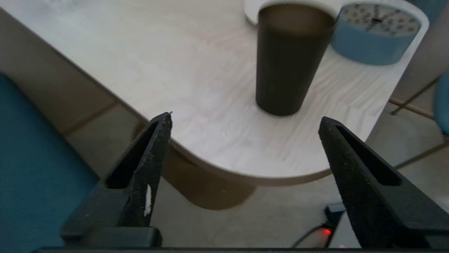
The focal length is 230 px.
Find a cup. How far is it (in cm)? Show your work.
Position in the image: (290, 71)
Endpoints: (257, 58), (320, 60)
Span in pixels = √((320 - 257)² + (60 - 58)²) = 63 px
Actual span ≈ 6.5 cm
Distance = focal length × actual span / span in pixels = 230 × 6.5 / 63 = 23.7 cm
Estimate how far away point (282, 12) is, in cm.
25.3
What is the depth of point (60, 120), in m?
1.249
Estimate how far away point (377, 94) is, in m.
0.336
